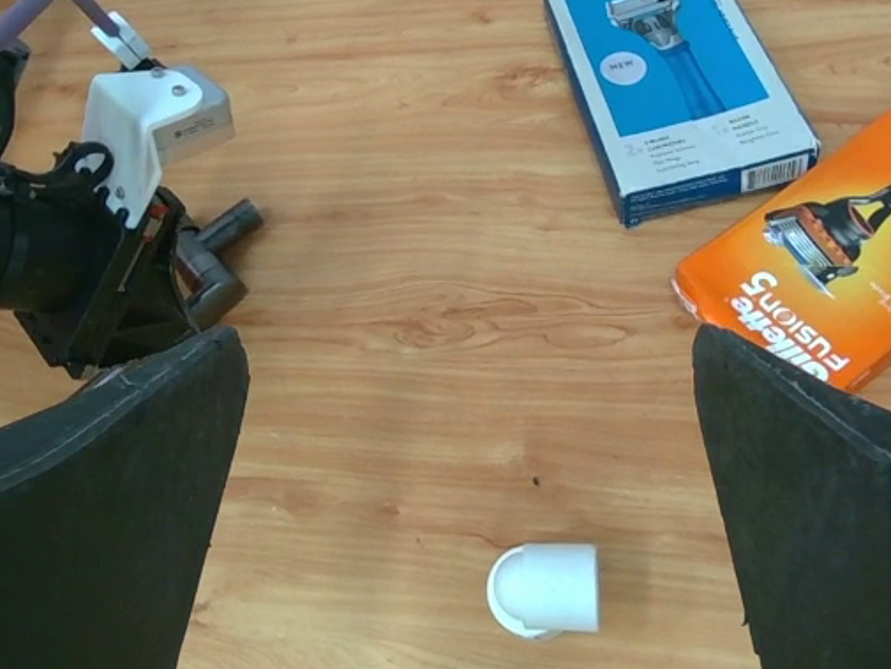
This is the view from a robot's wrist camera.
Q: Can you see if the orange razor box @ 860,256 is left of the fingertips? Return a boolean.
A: False
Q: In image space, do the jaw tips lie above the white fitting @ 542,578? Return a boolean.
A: True.
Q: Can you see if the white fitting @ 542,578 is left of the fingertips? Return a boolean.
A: False
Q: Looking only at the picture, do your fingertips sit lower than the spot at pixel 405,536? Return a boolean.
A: False.
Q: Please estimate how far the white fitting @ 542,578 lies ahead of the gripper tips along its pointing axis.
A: 1.2 cm from the fingertips.
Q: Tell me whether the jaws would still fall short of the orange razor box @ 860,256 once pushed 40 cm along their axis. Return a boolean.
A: False
